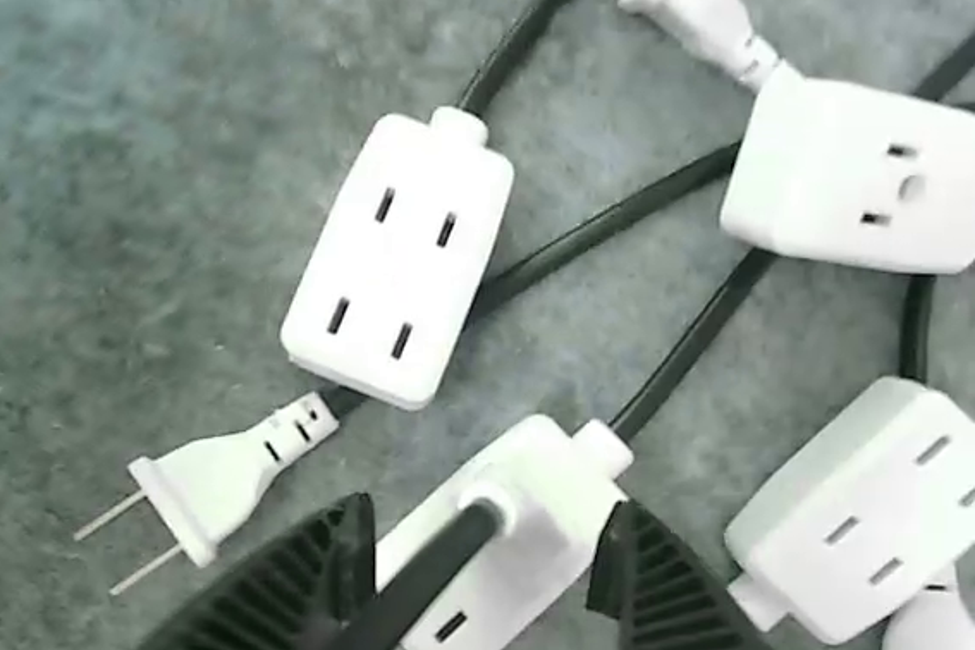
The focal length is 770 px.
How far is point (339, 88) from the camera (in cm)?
15.8
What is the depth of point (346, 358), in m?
0.137
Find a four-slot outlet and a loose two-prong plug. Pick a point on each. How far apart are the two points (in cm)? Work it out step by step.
Four-slot outlet: at (396, 258), depth: about 13.9 cm
Loose two-prong plug: at (219, 485), depth: about 14.9 cm
Difference in the image plane: about 5.4 cm
Depth difference = 14.9 - 13.9 = 1.0 cm
Distance = sqrt(difference in the image plane^2 + depth difference^2) = sqrt(5.4^2 + 1.0^2) = 5.5 cm
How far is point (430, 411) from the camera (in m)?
0.163
